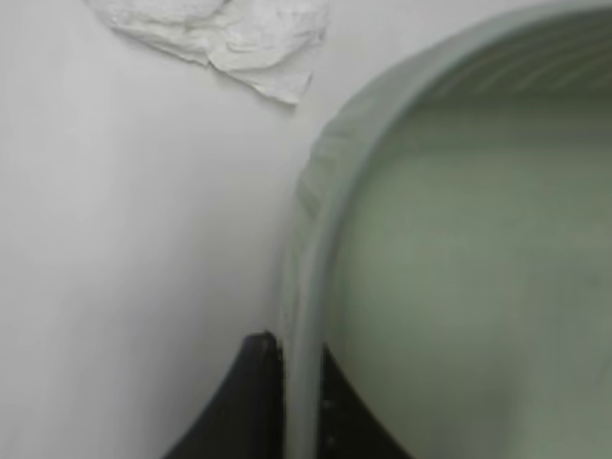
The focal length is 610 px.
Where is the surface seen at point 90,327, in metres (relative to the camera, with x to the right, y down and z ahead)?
(-0.086, 0.040, 0.244)

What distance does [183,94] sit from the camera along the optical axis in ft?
0.803

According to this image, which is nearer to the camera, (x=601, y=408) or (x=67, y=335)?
(x=601, y=408)

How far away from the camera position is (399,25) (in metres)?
0.263

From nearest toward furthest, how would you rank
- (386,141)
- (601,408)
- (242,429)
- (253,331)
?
(242,429) → (386,141) → (601,408) → (253,331)

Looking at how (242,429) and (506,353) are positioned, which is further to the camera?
(506,353)

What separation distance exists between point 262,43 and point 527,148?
10.9cm

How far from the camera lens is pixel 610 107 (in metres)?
0.188

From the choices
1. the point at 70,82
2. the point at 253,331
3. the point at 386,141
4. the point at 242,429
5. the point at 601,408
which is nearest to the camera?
the point at 242,429

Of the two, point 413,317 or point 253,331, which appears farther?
point 253,331

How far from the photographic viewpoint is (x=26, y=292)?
237 millimetres

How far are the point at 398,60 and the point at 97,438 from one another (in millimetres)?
200

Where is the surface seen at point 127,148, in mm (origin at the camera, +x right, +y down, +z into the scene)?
(-71, -32, 241)

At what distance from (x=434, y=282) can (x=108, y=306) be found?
134 millimetres

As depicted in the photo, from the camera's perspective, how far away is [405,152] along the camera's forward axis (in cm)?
17.6

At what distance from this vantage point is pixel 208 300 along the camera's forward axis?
25.4 centimetres

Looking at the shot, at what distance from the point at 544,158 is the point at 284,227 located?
0.110 meters

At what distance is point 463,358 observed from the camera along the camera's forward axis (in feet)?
0.608

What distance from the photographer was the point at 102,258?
0.243 meters

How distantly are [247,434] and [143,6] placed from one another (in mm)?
192

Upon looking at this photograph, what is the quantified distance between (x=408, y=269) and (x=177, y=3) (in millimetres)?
136

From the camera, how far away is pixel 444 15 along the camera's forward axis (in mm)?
268

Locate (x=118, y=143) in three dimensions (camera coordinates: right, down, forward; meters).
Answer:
(-0.074, -0.034, 0.241)
